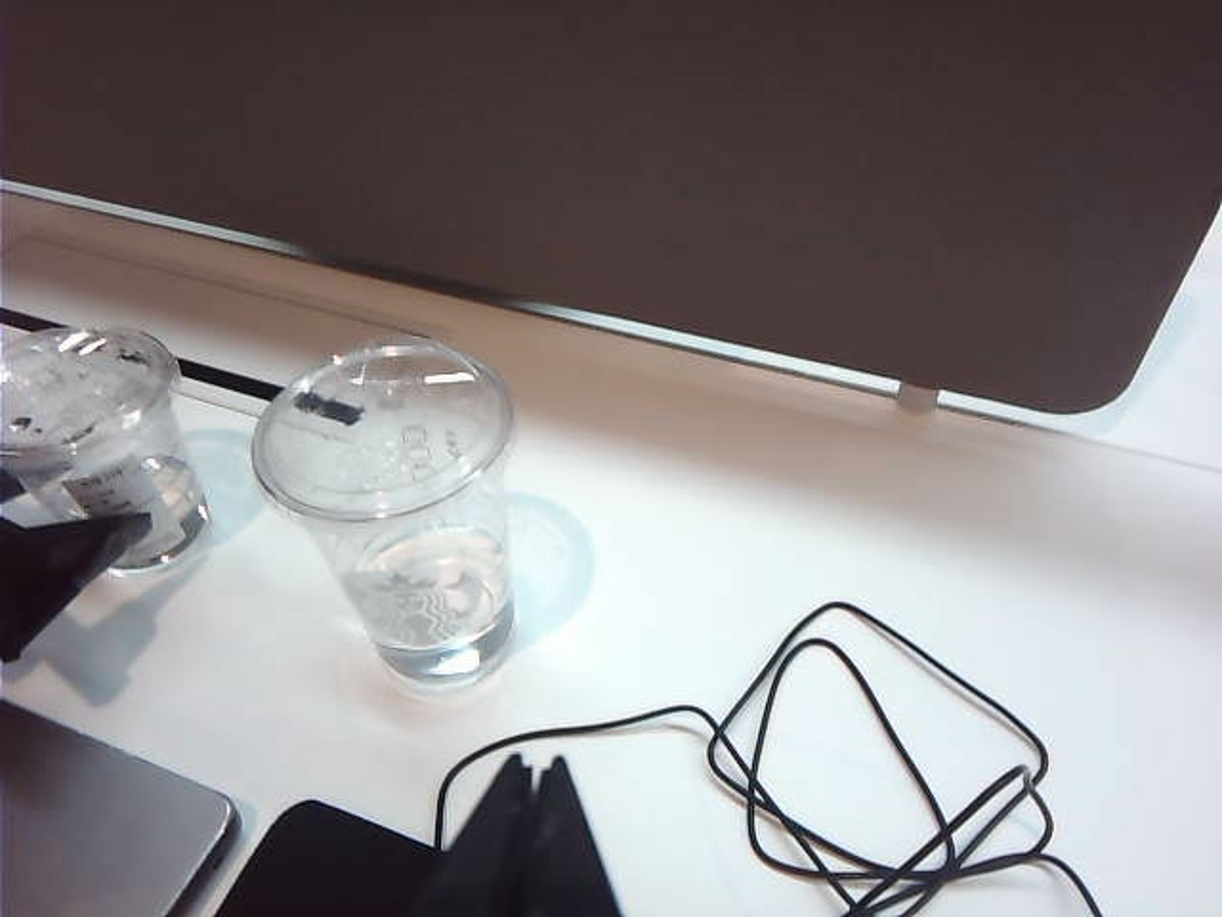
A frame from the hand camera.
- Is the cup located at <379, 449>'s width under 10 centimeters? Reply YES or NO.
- YES
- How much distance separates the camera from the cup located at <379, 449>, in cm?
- 31.6 centimeters
